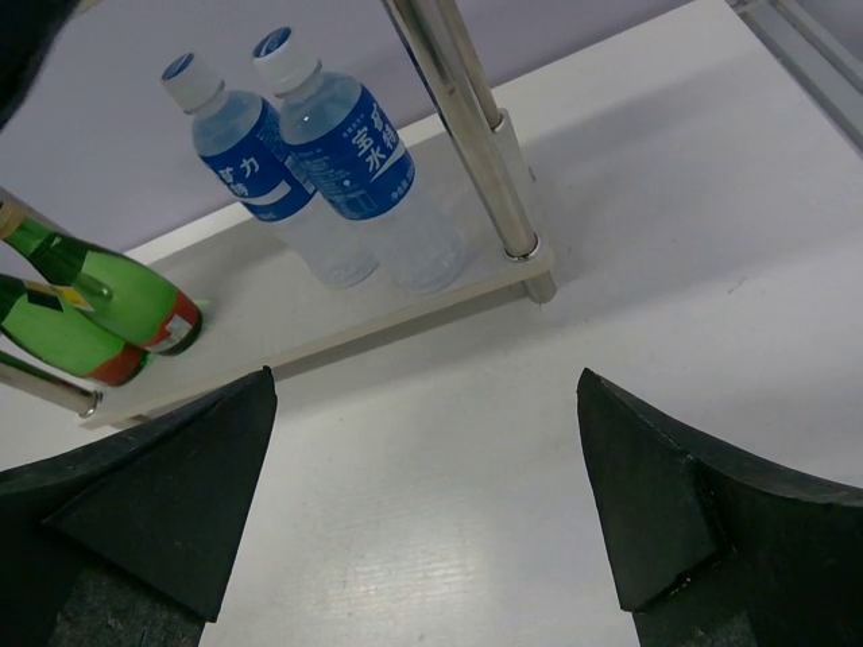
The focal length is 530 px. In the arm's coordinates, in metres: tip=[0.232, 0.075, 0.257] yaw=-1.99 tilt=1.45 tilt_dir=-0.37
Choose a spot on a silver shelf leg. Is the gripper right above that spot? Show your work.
Silver shelf leg: pixel (429, 26)
Spot straight below the gripper: (595, 538)
Error right in the image ≈ -0.004 m
Error up in the image ≈ 0.198 m
Image right, in the arm's axes = (cos(yaw), sin(yaw)) = (cos(-1.99), sin(-1.99)) = (-0.407, -0.913)
Image up, in the arm's axes = (-sin(yaw), cos(yaw)) = (0.913, -0.407)
Move = error right × image right + error up × image up = -0.004 × (-0.407, -0.913) + 0.198 × (0.913, -0.407) = (0.182, -0.077) m
Goal = tip + move = (0.232, 0.075) + (0.182, -0.077) = (0.414, -0.002) m
Length of the move = √(0.182² + (-0.077)²) = 0.198 m
Lined up (within 0.02 m)? 0.198 ≥ 0.02, so no
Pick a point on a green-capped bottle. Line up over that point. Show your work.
Green-capped bottle: pixel (117, 293)
Spot straight below the gripper: (595, 538)
Error right in the image ≈ -0.344 m
Error up in the image ≈ 0.195 m
Image right, in the arm's axes = (cos(yaw), sin(yaw)) = (cos(-1.99), sin(-1.99)) = (-0.407, -0.913)
Image up, in the arm's axes = (-sin(yaw), cos(yaw)) = (0.913, -0.407)
Move = error right × image right + error up × image up = -0.344 × (-0.407, -0.913) + 0.195 × (0.913, -0.407) = (0.318, 0.235) m
Goal = tip + move = (0.232, 0.075) + (0.318, 0.235) = (0.550, 0.310) m
Length of the move = √(0.318² + 0.235²) = 0.395 m
Lined up before moving (within 0.02 m)? 0.395 ≥ 0.02, so no
